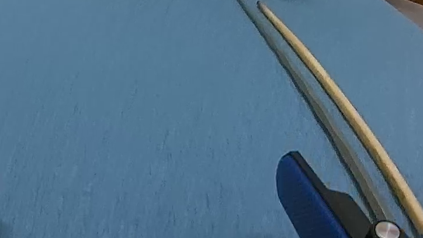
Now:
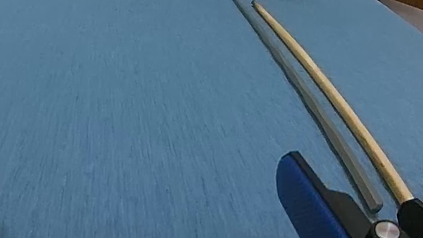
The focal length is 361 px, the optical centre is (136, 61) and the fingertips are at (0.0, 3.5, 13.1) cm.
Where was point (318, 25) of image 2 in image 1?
[321, 25]
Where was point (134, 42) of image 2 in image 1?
[135, 46]
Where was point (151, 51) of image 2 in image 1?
[152, 56]
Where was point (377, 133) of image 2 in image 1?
[380, 133]
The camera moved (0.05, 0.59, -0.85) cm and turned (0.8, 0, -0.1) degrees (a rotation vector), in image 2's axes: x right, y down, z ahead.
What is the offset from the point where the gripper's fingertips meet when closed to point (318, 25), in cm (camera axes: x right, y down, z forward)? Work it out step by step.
In image 1: (321, 25)
Lens distortion: too large to triangulate
Estimated depth ~ 30.0 cm
Right of the camera ~ 16.6 cm
Down from the camera ~ -3.3 cm
From the fingertips = (right, down, depth) - fingertips = (16.6, -3.3, 30.0) - (0.0, 3.5, 13.1) = (16.6, -6.8, 16.9) cm
Between the fingers? no
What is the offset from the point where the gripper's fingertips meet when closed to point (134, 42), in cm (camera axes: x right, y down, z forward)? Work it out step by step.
In image 1: (135, 46)
Lens distortion: small
With the camera's turn undone = (135, 46) rotated by (-0.8, 0, 0.1) degrees = (135, 51)
Parallax in y = 51 - 42 = 9 px, too small to triangulate
Estimated depth ~ 25.4 cm
Right of the camera = (x - centre x) * depth / focal length = (134 - 136) * 25.4 / 361 = -0.1 cm
Down from the camera = (y - centre y) * depth / focal length = (42 - 61) * 25.4 / 361 = -1.3 cm
From the fingertips = (right, down, depth) - fingertips = (-0.1, -1.3, 25.4) - (0.0, 3.5, 13.1) = (-0.1, -4.8, 12.3) cm
Between the fingers? no
